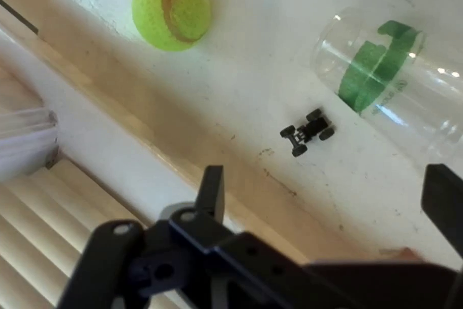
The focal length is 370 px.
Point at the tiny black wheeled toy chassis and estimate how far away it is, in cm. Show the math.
Pixel: (308, 132)
Edges: (291, 142), (328, 119)
Apparent size = √((328 − 291)² + (142 − 119)²) = 44 px
Physical size ≈ 3.6 cm
Distance from the camera = focal length × physical size ÷ apparent size = 370 × 3.6 ÷ 44 = 30.3 cm
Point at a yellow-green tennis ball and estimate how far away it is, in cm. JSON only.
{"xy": [172, 10], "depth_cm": 27.9}
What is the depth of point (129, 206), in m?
0.316
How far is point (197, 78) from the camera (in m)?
0.348
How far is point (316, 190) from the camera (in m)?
0.326
